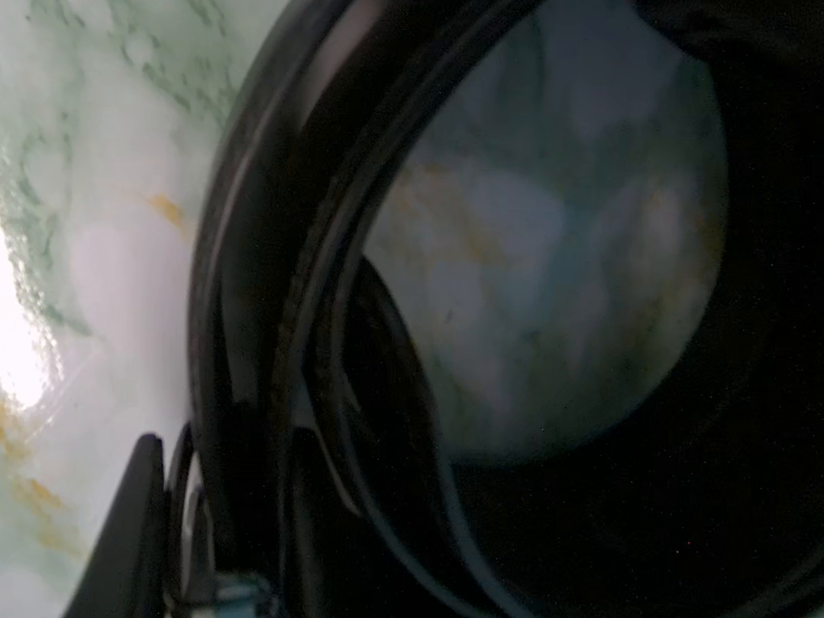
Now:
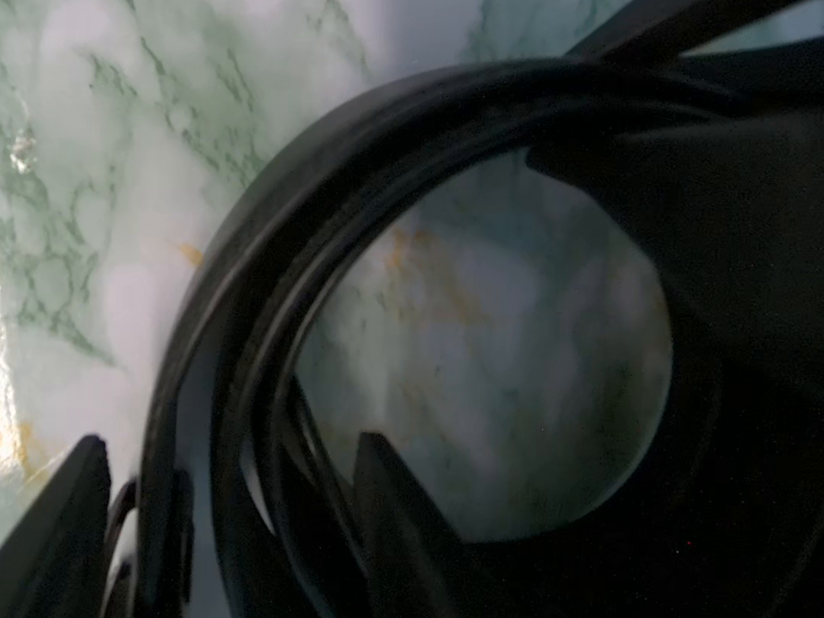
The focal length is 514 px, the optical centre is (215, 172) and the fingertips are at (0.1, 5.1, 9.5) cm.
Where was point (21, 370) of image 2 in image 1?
out of view
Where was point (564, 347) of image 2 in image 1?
[592, 283]
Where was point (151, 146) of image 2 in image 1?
[107, 85]
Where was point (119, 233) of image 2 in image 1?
[80, 189]
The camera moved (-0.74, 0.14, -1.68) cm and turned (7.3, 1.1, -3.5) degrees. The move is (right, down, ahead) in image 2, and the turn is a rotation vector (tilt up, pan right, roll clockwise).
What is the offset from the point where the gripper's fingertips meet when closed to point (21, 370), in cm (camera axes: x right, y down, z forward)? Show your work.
Same point in image 1: out of view, so can't triangulate
Depth ≈ 11.6 cm
Right of the camera ≈ -4.4 cm
Down from the camera ≈ 4.2 cm
Offset = (right, down, depth) − fingertips = (-4.4, 4.2, 11.6) − (0.1, 5.1, 9.5) = (-4.5, -0.9, 2.1) cm
Would closing now pinch that exact spot? no
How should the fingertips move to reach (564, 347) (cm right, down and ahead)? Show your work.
Same point in image 1: (592, 283)
Lens distortion: small, but non-square pixels can throw off triangulation
Depth ≈ 13.1 cm
Right of the camera ≈ 8.9 cm
Down from the camera ≈ 4.2 cm
Offset = (right, down, depth) − fingertips = (8.9, 4.2, 13.1) − (0.1, 5.1, 9.5) = (8.8, -0.9, 3.6) cm
Would closing now pinch that exact spot? no
